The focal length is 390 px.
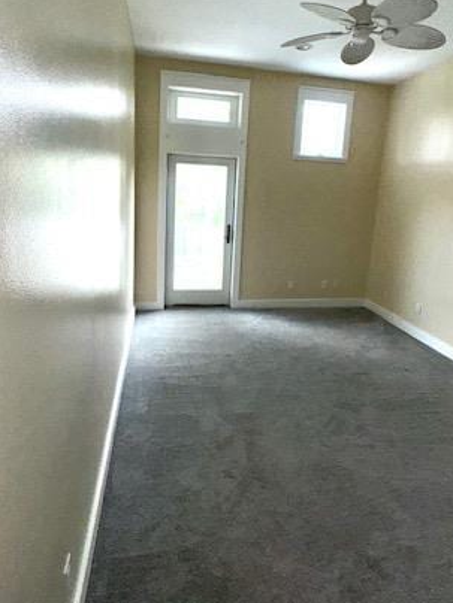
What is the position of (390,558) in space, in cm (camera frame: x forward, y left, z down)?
(183, -71, 109)

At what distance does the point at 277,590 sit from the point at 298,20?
3585 millimetres

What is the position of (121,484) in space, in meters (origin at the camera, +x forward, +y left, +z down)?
(2.17, 0.53, 0.92)

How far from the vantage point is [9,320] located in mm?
753

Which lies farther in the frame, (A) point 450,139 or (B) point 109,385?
(A) point 450,139

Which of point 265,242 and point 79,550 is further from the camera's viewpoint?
point 265,242

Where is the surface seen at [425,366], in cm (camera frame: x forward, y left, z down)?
(365, -183, 57)

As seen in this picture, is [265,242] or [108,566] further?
[265,242]

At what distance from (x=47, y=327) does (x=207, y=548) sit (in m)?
1.33

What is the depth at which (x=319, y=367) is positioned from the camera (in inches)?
139

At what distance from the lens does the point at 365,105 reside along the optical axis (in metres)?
4.56

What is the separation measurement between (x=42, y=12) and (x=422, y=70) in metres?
4.41

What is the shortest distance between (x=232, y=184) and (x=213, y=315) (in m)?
1.59

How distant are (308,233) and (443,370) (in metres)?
2.19

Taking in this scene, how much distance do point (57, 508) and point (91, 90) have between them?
1.43m

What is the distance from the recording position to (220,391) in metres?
3.08

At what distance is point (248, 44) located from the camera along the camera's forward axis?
3444 millimetres

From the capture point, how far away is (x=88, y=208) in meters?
1.51

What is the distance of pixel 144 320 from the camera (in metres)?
4.48

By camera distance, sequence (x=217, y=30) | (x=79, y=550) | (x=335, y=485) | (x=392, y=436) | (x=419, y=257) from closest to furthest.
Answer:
(x=79, y=550), (x=335, y=485), (x=392, y=436), (x=217, y=30), (x=419, y=257)

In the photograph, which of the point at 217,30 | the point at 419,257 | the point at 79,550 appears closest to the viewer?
the point at 79,550

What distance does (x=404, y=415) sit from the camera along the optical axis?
2.88 meters

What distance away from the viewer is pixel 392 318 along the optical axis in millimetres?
4739
